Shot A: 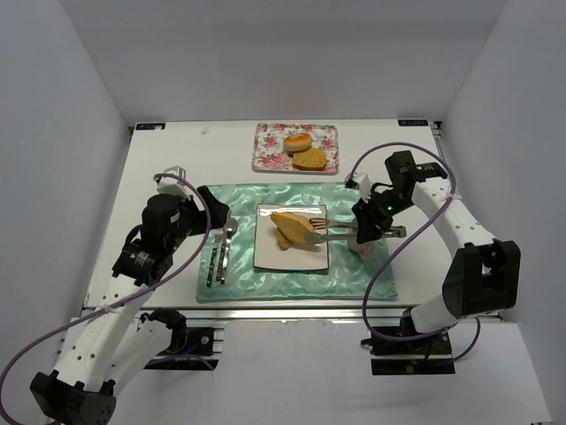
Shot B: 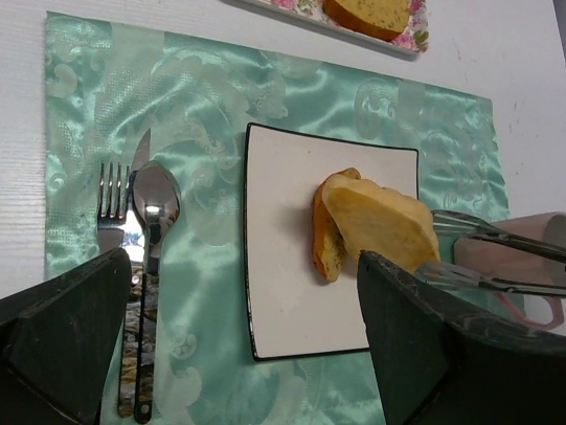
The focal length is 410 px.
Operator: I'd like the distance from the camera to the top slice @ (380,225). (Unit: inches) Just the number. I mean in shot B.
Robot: 14.1
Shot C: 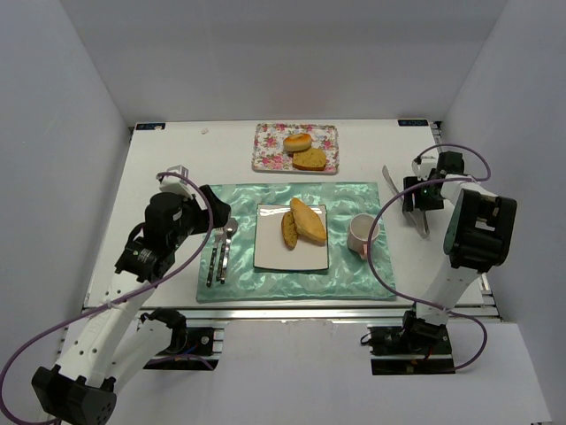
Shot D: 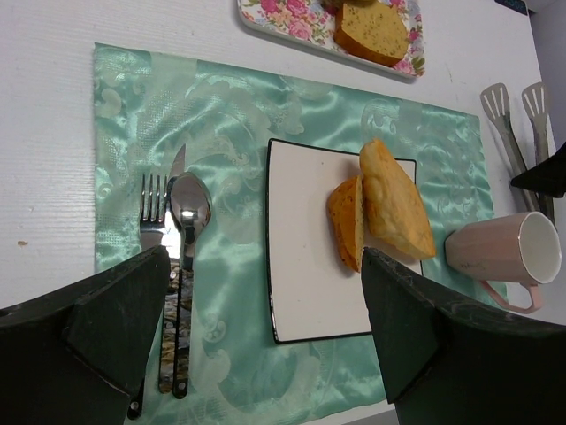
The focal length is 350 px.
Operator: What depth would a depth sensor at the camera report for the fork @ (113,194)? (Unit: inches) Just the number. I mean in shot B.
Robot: 12.9
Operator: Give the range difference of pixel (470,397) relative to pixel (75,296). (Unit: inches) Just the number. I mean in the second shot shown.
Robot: -1.0
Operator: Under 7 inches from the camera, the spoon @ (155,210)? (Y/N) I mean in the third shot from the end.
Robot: N
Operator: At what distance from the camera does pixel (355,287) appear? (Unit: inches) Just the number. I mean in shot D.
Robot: 15.8
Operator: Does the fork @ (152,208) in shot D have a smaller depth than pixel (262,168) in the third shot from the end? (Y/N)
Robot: Y
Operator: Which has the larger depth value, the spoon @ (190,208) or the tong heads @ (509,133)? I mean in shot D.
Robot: tong heads
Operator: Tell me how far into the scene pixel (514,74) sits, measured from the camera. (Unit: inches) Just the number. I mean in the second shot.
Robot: 25.7
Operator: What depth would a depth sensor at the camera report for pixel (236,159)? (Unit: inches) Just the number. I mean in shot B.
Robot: 15.2
